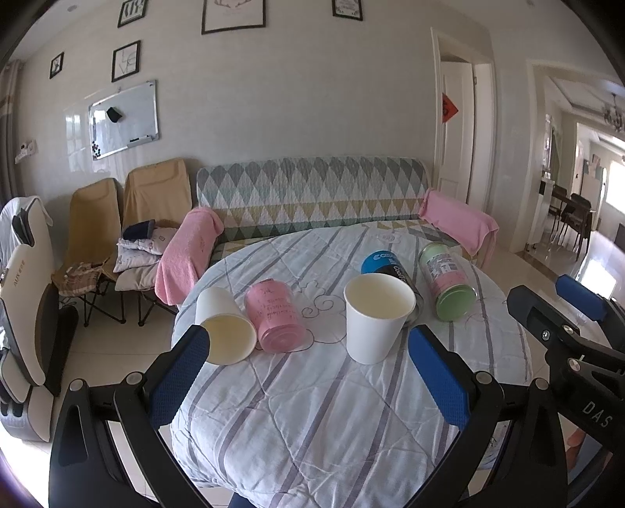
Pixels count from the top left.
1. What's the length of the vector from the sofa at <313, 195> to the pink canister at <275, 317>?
roughly 1214 mm
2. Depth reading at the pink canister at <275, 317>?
I'd say 248 mm.
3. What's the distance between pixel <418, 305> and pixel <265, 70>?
Close to 1541 mm.
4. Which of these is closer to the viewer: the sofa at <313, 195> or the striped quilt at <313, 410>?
Closer: the striped quilt
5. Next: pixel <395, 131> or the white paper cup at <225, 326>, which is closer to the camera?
The closer one is the white paper cup at <225, 326>.
